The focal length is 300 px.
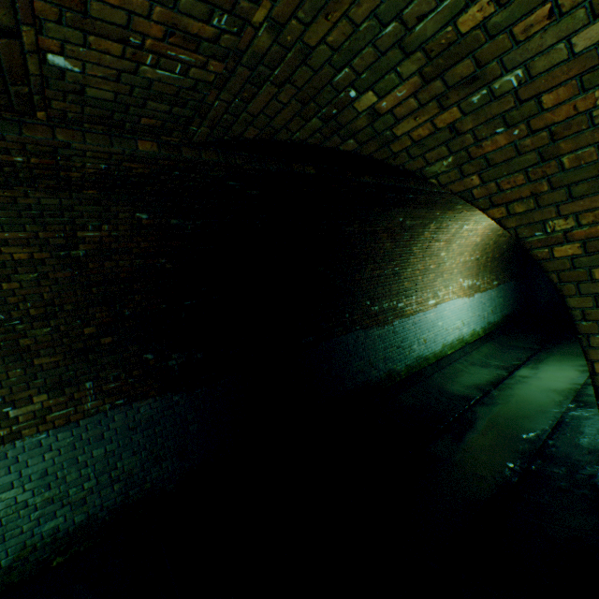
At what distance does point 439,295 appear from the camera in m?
9.59

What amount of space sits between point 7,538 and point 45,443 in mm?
1050

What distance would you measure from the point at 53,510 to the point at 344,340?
5506mm

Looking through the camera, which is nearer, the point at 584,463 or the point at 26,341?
the point at 26,341

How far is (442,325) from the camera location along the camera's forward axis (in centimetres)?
962

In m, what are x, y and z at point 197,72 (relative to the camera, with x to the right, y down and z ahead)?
(-0.57, -1.28, 1.69)

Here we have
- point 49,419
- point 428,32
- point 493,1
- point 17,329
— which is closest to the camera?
point 493,1

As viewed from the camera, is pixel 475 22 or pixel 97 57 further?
pixel 97 57

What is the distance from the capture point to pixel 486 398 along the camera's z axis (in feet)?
25.4

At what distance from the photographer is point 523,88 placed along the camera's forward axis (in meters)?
1.50

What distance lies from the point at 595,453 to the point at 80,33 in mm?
7562

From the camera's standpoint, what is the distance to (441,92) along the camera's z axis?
164 centimetres

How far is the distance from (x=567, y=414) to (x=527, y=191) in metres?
6.63

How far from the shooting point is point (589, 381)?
7418mm

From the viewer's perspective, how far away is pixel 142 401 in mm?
4406

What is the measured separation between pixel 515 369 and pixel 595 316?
882 centimetres

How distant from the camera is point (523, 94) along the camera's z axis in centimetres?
152

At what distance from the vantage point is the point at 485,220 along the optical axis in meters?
8.99

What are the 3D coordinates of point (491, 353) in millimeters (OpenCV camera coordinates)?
(6668, 1866, 10383)

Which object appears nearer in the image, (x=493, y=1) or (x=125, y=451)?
(x=493, y=1)

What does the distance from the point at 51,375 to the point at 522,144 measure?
5197 millimetres

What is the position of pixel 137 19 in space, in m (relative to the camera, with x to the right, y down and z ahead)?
(-0.72, -1.24, 1.33)

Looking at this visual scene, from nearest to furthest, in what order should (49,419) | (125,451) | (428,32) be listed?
(428,32) → (49,419) → (125,451)
